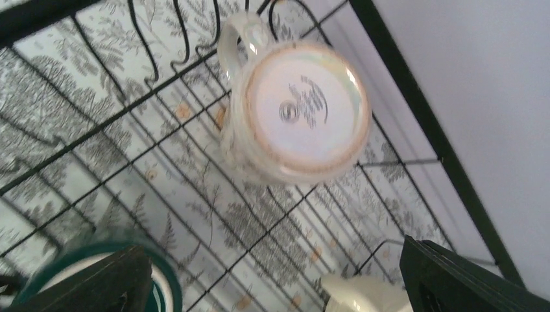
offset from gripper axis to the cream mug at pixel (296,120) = Right: 1 centimeter, up: 2 centimeters.
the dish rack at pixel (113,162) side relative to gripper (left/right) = Left.
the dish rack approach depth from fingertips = 15 centimeters.
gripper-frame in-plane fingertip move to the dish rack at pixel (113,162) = Move the gripper 15 centimeters left and 4 centimeters down.
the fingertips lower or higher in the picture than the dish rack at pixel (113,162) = Lower.
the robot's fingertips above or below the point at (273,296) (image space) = Above.
